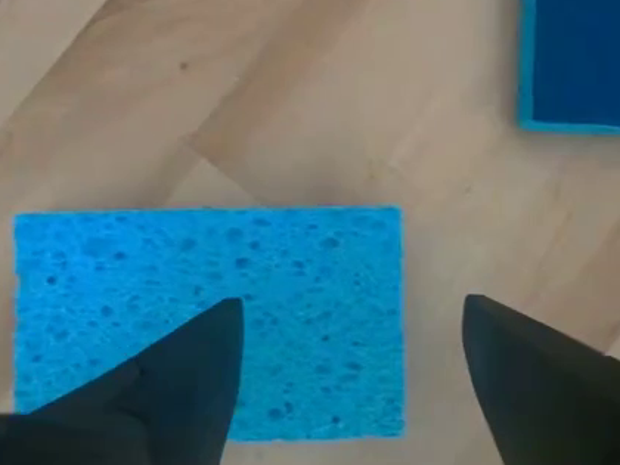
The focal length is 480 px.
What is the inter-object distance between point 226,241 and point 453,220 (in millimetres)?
68

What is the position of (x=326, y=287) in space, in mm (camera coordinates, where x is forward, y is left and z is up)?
(129, -5, -15)

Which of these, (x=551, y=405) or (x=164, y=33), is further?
(x=164, y=33)

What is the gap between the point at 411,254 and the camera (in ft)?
0.472

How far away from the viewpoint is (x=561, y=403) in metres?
0.071

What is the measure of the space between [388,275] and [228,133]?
0.063 meters

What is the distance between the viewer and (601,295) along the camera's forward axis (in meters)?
0.146

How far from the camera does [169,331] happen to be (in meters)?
0.127

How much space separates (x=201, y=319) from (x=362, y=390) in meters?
0.057

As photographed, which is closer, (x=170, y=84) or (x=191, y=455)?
(x=191, y=455)

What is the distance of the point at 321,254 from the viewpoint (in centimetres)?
12.9

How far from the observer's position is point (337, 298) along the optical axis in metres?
0.129

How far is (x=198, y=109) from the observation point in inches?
5.63

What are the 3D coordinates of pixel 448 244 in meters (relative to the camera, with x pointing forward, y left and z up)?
(0.144, -0.042, -0.004)

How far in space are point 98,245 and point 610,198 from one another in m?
0.151

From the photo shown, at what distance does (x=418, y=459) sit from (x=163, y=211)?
10.4 centimetres

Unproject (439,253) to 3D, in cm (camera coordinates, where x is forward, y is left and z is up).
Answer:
(14.4, -3.9, -0.6)

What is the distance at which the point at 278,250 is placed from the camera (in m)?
0.129

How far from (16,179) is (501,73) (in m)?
0.149

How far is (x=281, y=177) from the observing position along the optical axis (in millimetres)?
143
